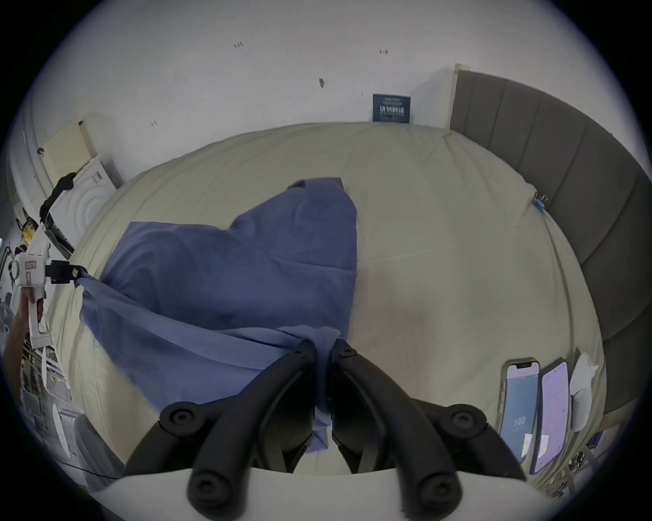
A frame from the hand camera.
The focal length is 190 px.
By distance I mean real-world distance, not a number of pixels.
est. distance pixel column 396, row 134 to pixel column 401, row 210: 42.2 centimeters.
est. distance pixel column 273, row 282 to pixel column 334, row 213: 11.9 centimeters.
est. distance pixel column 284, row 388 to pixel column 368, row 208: 27.6 centimeters.
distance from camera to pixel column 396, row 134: 51.4 centimeters.
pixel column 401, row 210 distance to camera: 28.1 centimeters.
